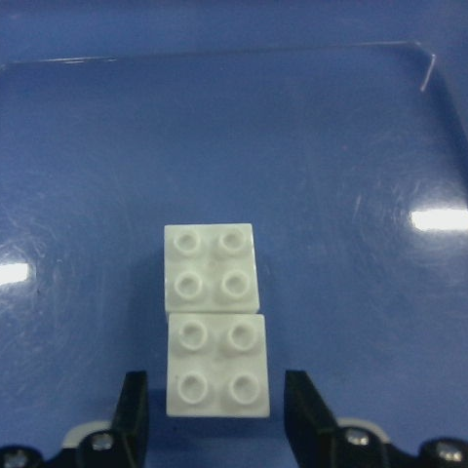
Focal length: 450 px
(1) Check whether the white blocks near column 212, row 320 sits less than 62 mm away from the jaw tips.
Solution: Yes
